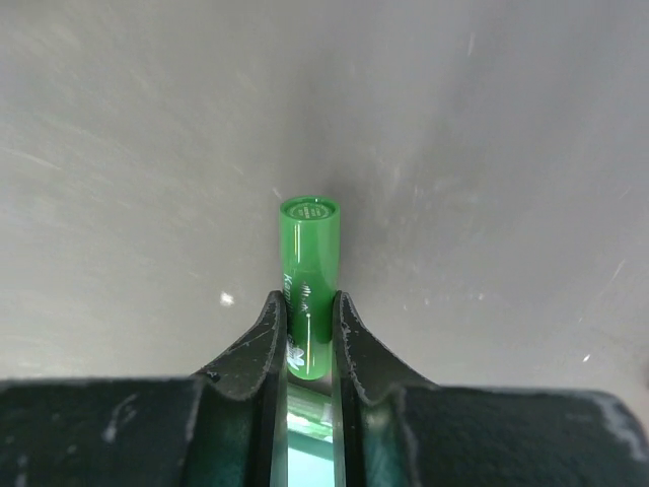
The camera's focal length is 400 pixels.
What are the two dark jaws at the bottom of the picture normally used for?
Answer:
They are normally used for gripping and holding objects so they can be picked up or moved.
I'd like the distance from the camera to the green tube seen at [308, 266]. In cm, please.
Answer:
12.6 cm.
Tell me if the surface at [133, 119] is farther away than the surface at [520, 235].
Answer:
No.
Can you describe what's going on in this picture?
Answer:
Two dark gripper fingers reach in from the bottom edge and close around a small, shiny green cylinder with pale markings. Behind it is a plain grey surface with some light scuffs and bright specks. Another green, shiny piece can be seen between the fingers near the bottom.
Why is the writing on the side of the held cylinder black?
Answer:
The writing isn't black; it is white or pale.
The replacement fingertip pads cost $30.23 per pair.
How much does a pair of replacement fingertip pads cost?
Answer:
$30.23 per pair
